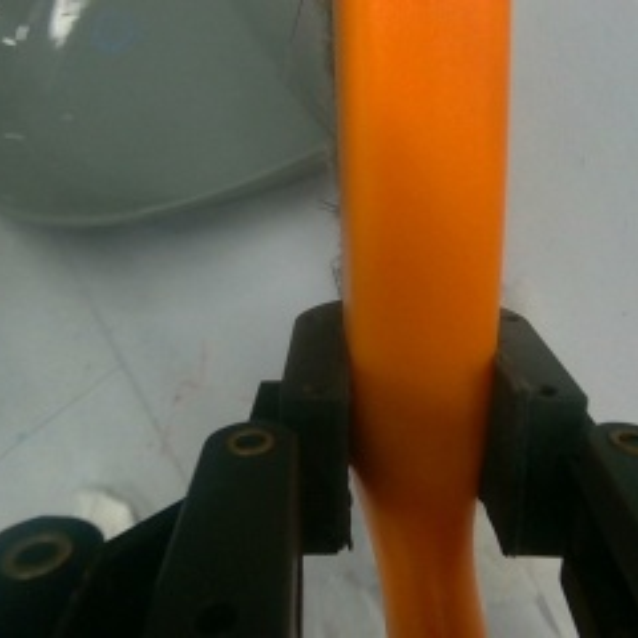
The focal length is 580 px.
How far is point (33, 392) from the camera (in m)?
0.191
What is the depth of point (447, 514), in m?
0.091
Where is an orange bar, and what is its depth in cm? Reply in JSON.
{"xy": [421, 46], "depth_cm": 7.2}
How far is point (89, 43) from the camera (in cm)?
22.0
